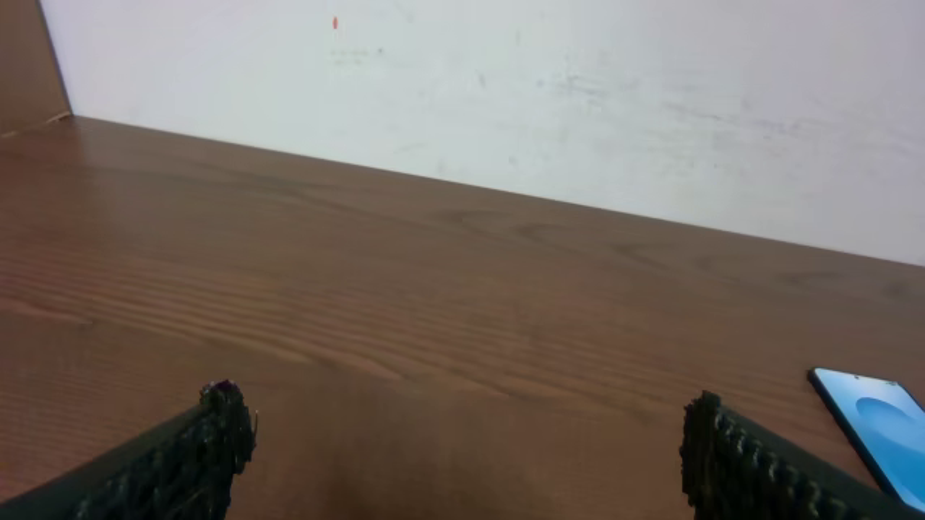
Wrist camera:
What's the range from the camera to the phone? 0.356 m
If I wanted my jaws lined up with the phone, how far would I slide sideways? right by 0.316 m
